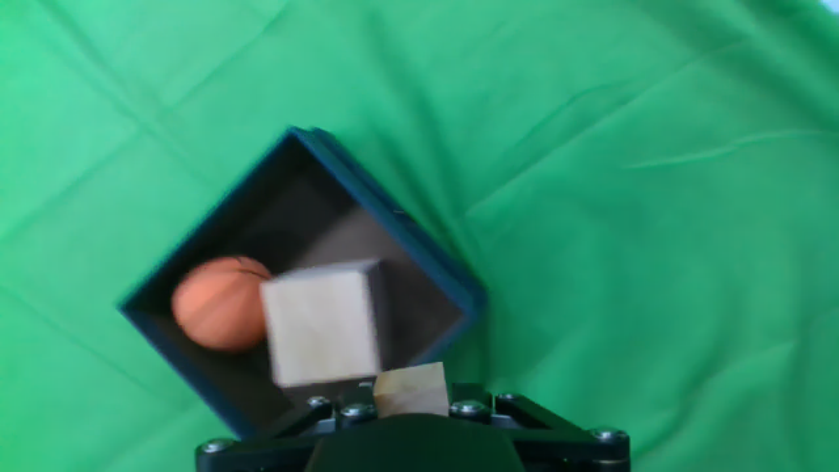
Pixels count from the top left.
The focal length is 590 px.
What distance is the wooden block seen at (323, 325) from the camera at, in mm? 333 millimetres.
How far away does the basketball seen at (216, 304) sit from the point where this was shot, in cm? 34.1 centimetres.
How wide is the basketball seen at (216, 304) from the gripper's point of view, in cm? 5.5 centimetres.
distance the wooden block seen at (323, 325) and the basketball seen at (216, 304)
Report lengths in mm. 64 millimetres.
